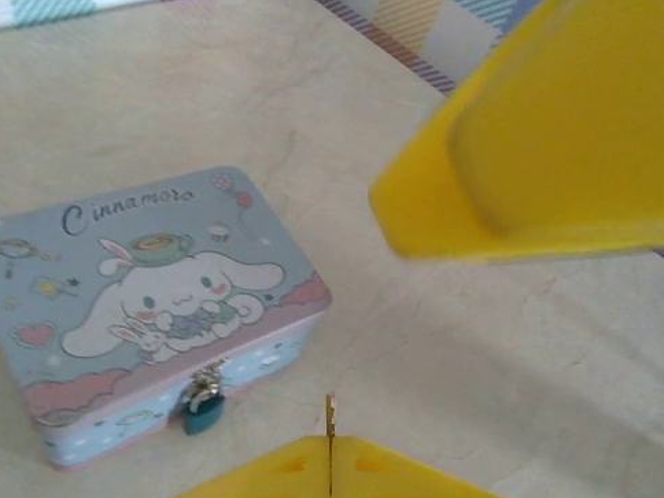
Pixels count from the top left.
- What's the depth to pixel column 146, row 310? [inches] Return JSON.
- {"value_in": 11.3}
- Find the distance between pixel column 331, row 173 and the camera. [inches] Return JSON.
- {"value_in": 20.6}
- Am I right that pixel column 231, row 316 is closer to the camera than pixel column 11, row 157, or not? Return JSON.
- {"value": true}
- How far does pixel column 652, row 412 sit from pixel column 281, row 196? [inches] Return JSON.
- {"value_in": 14.4}
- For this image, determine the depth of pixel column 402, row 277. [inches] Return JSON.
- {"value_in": 18.2}
